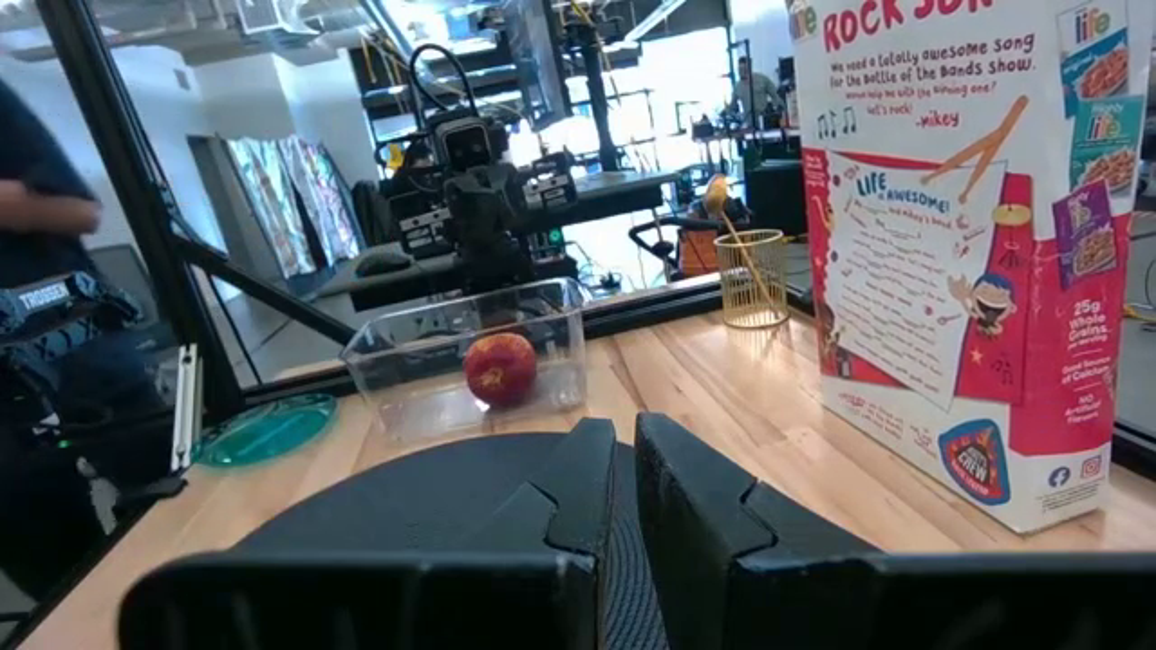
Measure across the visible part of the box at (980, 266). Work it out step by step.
Actual size ~ 19.4 cm
Edges: (813, 266), (1126, 266)
Size in pixels = 1126 - 813 = 313 px
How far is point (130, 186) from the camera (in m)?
0.63
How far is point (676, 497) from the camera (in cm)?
8.4
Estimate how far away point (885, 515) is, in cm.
36.0
